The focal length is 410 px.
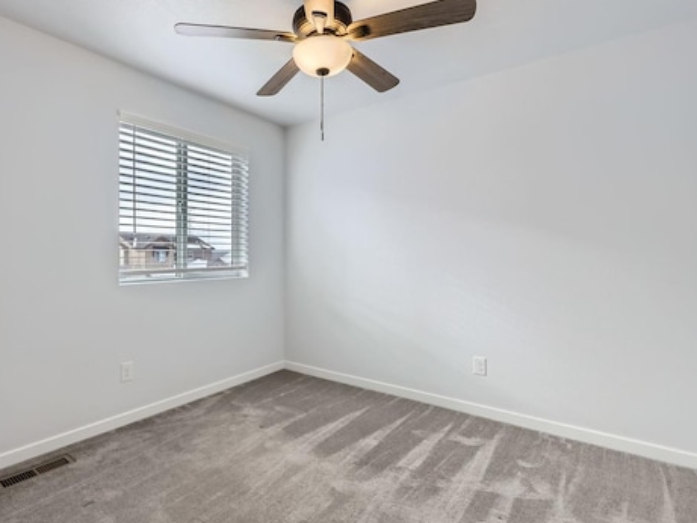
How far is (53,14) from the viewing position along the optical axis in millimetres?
1982

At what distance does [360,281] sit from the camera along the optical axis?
3554 mm

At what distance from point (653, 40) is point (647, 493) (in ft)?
7.85

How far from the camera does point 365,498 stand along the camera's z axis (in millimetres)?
1986

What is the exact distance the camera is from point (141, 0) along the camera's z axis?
1.91 metres

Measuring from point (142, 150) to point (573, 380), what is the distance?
3205 mm

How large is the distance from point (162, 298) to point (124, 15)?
1787 millimetres

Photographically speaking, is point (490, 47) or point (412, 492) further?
point (490, 47)

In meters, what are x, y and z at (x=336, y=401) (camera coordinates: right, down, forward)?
(-0.11, 1.08, 3.22)

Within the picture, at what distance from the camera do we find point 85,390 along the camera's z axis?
7.95 ft

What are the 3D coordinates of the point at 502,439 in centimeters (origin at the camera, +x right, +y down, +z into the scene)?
(94, 110, 270)

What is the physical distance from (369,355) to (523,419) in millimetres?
1197

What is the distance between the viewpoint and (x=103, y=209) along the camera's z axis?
249 cm

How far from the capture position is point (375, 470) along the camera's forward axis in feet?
7.34

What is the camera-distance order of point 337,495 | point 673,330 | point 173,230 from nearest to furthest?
point 337,495, point 673,330, point 173,230

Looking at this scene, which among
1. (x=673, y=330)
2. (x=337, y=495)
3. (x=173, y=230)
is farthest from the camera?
(x=173, y=230)

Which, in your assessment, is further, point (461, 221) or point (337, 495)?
point (461, 221)

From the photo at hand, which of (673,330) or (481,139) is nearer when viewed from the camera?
(673,330)

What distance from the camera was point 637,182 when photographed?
8.31ft

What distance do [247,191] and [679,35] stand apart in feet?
9.88

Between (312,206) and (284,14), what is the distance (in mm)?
1891

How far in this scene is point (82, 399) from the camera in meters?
2.41

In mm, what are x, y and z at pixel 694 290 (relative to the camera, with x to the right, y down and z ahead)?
(1843, 154, 2425)
